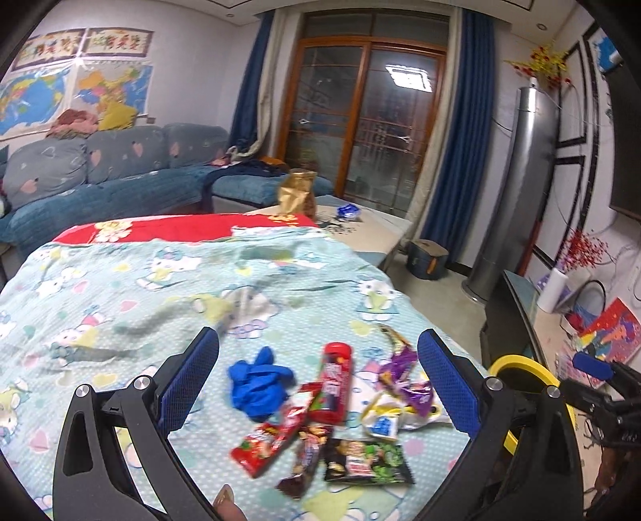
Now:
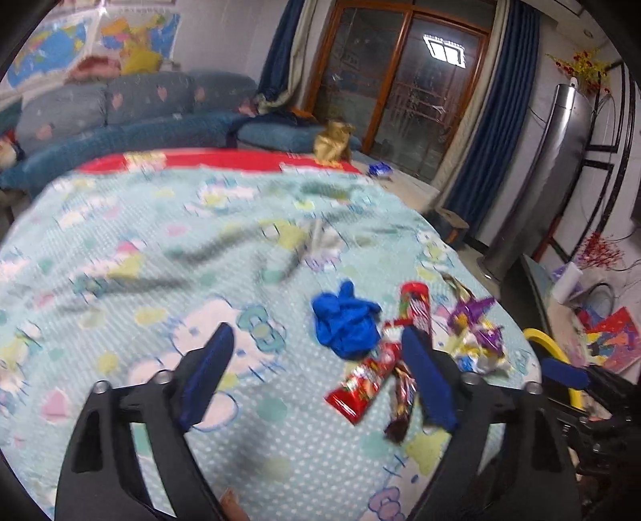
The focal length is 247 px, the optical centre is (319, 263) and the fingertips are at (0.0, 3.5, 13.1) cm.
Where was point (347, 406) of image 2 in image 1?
[246, 462]
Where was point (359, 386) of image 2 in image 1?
[253, 447]
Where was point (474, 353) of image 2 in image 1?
[392, 414]
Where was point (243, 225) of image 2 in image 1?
[177, 300]
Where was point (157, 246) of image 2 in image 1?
[112, 320]
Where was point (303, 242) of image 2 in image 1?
[228, 313]
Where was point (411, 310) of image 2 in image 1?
[323, 374]
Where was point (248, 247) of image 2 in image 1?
[179, 321]
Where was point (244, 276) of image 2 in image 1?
[173, 348]
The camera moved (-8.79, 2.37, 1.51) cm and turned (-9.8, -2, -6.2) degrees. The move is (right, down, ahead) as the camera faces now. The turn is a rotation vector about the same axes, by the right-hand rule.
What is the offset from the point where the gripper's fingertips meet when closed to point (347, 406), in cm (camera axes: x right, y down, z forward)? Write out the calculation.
Match in image 1: (246, 462)
Lens distortion: too large to triangulate
Depth ≈ 15.1 cm
Right of the camera ≈ 2.0 cm
Down from the camera ≈ 10.0 cm
Offset = (right, down, depth) − fingertips = (2.0, 10.0, 15.1) − (0.0, 3.5, 13.1) = (2.0, 6.5, 2.0) cm
If I closed now, would that point be between the fingertips? no
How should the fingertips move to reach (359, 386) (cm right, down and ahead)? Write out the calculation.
Match in image 1: (253, 447)
Lens distortion: too large to triangulate
Depth ≈ 15.8 cm
Right of the camera ≈ 2.8 cm
Down from the camera ≈ 8.8 cm
Offset = (right, down, depth) − fingertips = (2.8, 8.8, 15.8) − (0.0, 3.5, 13.1) = (2.8, 5.3, 2.7) cm
If I closed now, would that point be between the fingertips? no
